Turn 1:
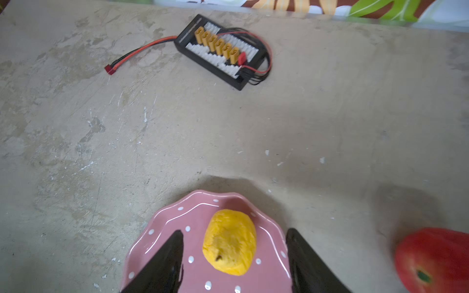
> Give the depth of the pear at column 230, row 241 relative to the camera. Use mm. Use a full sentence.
The camera is separated from the pear at column 230, row 241 by 146 mm.
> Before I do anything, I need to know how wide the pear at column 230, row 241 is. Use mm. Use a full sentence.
In reality, the pear at column 230, row 241 is 51 mm wide.
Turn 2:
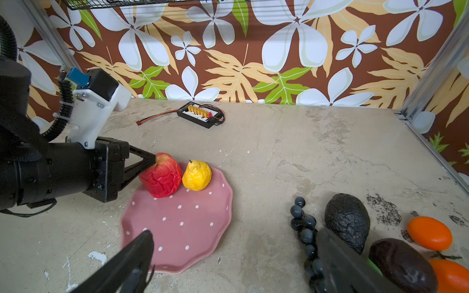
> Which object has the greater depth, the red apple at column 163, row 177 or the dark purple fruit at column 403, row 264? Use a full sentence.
Between the red apple at column 163, row 177 and the dark purple fruit at column 403, row 264, the more distant from the lens is the red apple.
